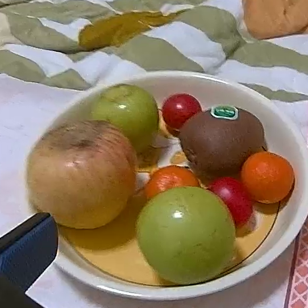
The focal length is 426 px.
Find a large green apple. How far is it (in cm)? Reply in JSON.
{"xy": [186, 235], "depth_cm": 22.0}
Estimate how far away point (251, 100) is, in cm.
33.4
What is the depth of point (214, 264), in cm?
22.0
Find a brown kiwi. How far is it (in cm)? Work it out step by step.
Location: (223, 137)
Opposite edges: (187, 159), (262, 123)
Apparent size = √((262 − 187)² + (159 − 123)²) = 83 px
Real size ≈ 6.0 cm
Depth = focal length × real size ÷ apparent size = 426 × 6.0 ÷ 83 = 30.8 cm
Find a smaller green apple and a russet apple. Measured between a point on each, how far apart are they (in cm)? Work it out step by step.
Smaller green apple: pixel (125, 110), depth ≈ 29.8 cm
Russet apple: pixel (82, 172), depth ≈ 24.0 cm
Offset across the image ≈ 4.1 cm
Depth offset = 29.8 − 24.0 = 5.8 cm
Distance = √(offset across the image² + depth offset²) = √(4.1² + 5.8²) = 7.1 cm
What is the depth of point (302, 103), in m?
0.39
